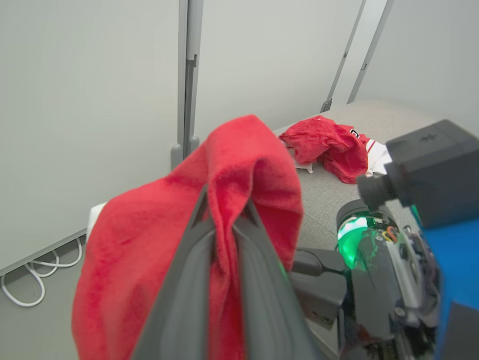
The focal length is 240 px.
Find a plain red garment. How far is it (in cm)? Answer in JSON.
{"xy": [327, 143], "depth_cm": 45.3}
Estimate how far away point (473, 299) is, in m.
0.065
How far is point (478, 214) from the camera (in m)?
0.079
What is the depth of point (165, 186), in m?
0.125
